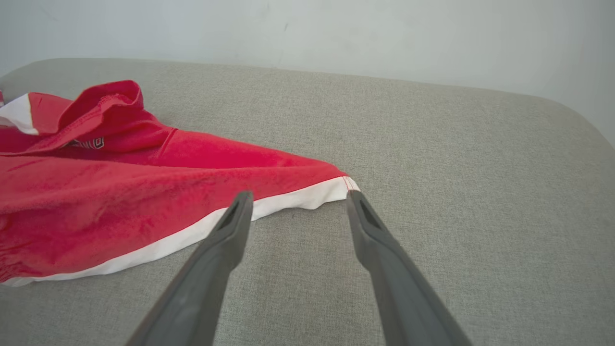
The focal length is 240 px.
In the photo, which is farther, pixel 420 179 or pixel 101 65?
pixel 101 65

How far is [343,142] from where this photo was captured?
265mm

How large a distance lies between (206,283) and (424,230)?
195 mm

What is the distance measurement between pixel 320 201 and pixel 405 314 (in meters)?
0.142

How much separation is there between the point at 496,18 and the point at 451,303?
0.500m

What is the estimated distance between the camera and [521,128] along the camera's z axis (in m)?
0.300

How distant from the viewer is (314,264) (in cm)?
18.9

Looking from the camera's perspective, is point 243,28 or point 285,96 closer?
point 285,96

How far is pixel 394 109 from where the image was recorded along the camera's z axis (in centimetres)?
30.8

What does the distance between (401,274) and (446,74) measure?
0.563 metres

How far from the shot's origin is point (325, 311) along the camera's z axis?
0.172 meters

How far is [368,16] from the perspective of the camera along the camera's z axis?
17.19 inches

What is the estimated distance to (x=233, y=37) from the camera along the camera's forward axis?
497 millimetres

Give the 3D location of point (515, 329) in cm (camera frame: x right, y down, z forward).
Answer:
(15.9, 11.9, 16.7)

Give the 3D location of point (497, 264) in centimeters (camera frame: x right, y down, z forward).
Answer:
(16.2, 7.9, 19.3)

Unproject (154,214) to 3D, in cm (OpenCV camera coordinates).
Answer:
(-11.8, 3.3, 18.3)

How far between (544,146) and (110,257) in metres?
0.470

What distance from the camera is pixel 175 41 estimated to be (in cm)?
51.8

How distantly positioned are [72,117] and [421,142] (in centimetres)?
34.5

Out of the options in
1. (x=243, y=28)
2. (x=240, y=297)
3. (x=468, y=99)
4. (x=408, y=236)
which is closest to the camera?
(x=240, y=297)

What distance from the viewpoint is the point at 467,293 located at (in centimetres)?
18.0

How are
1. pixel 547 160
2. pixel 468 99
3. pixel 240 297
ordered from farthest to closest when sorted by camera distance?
pixel 468 99
pixel 547 160
pixel 240 297

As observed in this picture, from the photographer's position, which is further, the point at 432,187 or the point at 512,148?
the point at 512,148
